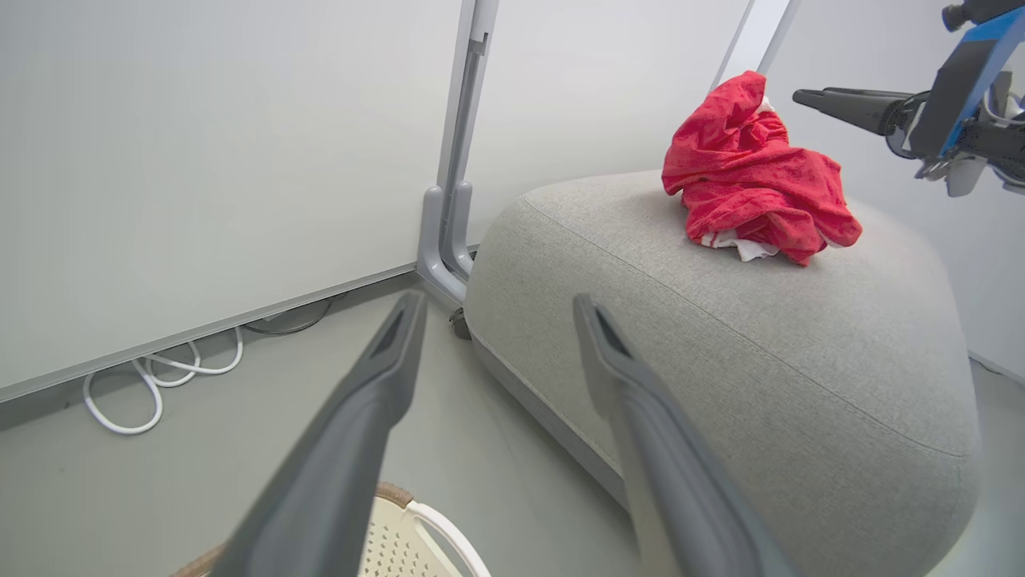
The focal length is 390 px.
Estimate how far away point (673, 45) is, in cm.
105.1
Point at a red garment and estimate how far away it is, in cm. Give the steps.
Pixel: (763, 189)
Edges: (690, 115), (810, 256)
Span in the image = sqrt((810 - 690)**2 + (256 - 115)**2) = 185 px
True span ~ 19.9 cm
Distance from the camera = focal length * true span / span in the image = 390 * 19.9 / 185 = 42.0 cm
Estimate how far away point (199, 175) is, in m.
0.448
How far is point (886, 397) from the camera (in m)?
0.301
